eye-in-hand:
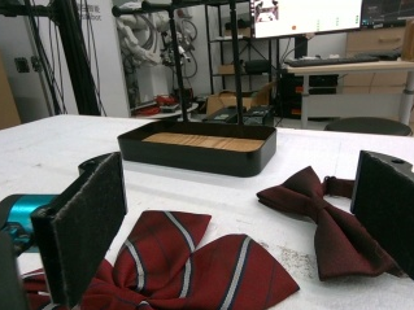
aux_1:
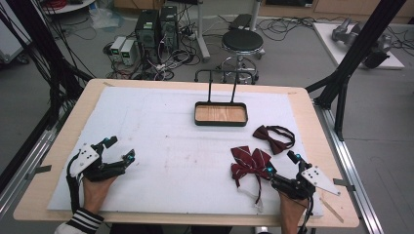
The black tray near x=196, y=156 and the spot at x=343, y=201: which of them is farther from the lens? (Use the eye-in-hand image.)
the black tray near x=196, y=156
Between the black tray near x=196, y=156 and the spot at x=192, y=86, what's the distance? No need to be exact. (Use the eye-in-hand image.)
3.4m
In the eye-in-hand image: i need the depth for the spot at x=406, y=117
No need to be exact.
1.7m
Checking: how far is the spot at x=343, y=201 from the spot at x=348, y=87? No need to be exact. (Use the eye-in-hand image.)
2.1m
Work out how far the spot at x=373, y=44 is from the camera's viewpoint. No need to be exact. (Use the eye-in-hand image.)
2.1m
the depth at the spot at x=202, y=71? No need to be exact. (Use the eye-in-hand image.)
3.5m
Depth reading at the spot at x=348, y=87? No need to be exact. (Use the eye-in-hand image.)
2.0m
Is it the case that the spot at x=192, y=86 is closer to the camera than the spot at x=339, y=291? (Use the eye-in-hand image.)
no
